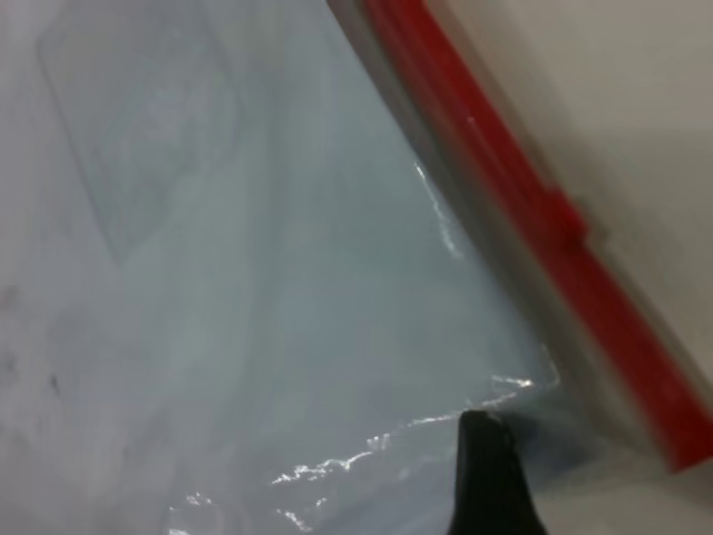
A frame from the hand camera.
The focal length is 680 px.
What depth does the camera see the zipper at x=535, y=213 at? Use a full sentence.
The zipper at x=535, y=213 lies at roughly 14.3 cm from the camera.

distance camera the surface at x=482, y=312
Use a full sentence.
The z-distance from the camera to the surface at x=482, y=312 is 14.9 cm.

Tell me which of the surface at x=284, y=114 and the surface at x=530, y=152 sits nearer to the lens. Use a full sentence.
From the camera's viewpoint, the closer of the surface at x=284, y=114 and the surface at x=530, y=152 is the surface at x=530, y=152.

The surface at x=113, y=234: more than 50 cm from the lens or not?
nope

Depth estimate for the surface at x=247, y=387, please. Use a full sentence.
In this image, the depth of the surface at x=247, y=387 is roughly 18.2 cm.

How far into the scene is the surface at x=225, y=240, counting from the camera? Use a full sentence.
From the lens, the surface at x=225, y=240 is about 19.0 cm away.

